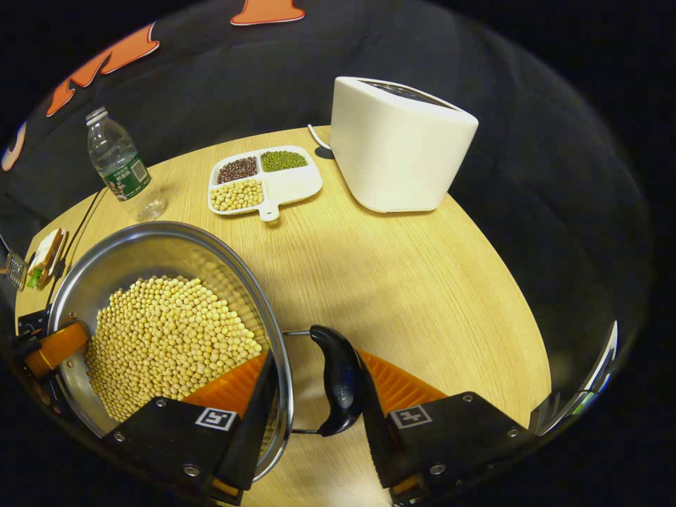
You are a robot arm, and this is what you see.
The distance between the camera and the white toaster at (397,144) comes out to 0.181 m.
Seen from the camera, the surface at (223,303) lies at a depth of 0.171 m.
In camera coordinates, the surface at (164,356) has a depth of 0.129 m.
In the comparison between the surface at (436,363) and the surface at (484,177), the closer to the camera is the surface at (436,363).
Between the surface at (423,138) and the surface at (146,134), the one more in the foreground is the surface at (423,138).
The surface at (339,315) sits 0.192 m from the camera.
